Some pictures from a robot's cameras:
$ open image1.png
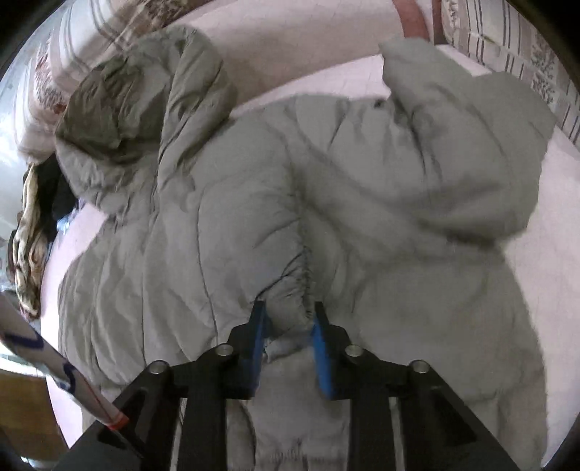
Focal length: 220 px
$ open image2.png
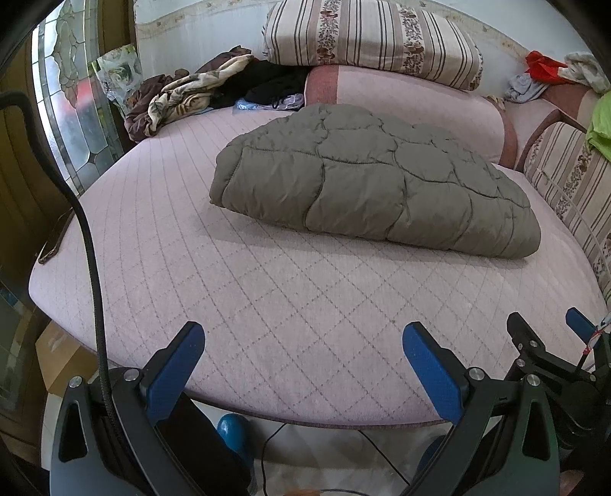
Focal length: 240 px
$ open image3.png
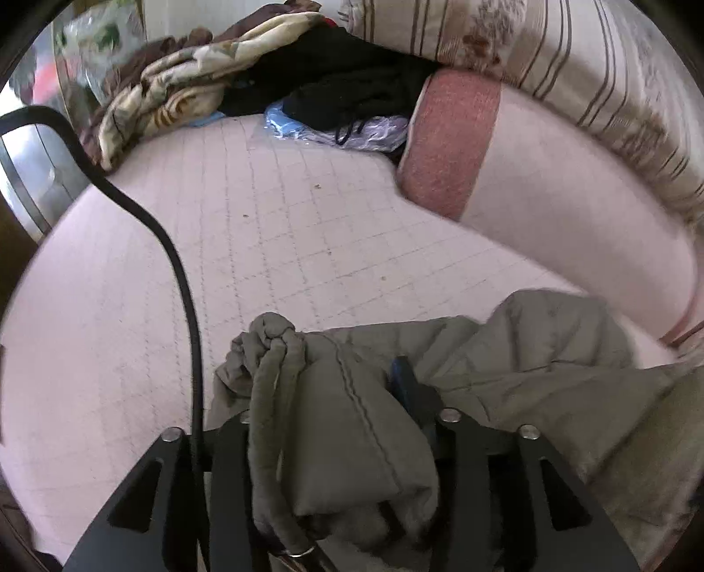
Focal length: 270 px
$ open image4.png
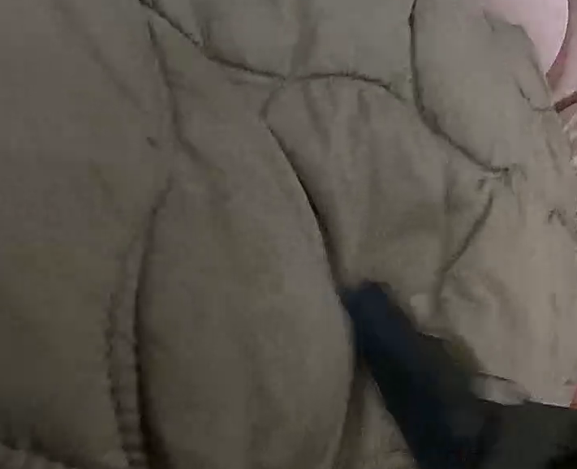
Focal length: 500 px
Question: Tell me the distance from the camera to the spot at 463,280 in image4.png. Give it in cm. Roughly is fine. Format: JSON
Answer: {"result_cm": 14}

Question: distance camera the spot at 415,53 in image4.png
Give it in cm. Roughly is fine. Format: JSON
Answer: {"result_cm": 15}

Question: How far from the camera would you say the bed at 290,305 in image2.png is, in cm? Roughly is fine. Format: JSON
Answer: {"result_cm": 23}

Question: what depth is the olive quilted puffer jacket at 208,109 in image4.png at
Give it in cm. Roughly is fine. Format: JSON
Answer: {"result_cm": 10}

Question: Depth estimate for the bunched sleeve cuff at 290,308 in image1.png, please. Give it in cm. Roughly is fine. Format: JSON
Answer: {"result_cm": 12}

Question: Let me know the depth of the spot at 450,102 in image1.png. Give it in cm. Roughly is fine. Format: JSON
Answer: {"result_cm": 9}

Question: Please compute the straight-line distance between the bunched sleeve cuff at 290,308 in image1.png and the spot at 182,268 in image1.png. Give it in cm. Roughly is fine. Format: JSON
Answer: {"result_cm": 10}

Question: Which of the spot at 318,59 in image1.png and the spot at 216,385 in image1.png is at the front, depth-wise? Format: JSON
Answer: {"result": "spot at 216,385 in image1.png"}

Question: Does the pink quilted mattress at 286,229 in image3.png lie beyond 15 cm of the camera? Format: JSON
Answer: {"result": true}

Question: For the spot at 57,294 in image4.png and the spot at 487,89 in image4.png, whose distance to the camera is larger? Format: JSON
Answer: {"result": "spot at 487,89 in image4.png"}

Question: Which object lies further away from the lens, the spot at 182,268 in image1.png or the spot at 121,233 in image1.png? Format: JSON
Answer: {"result": "spot at 121,233 in image1.png"}

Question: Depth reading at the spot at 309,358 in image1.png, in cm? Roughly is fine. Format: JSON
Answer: {"result_cm": 11}

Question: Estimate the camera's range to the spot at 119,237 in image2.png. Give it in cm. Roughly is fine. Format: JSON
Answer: {"result_cm": 29}

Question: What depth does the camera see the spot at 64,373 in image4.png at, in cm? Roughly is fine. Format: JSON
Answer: {"result_cm": 6}

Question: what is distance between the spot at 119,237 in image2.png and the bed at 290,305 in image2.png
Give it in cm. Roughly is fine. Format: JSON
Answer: {"result_cm": 30}

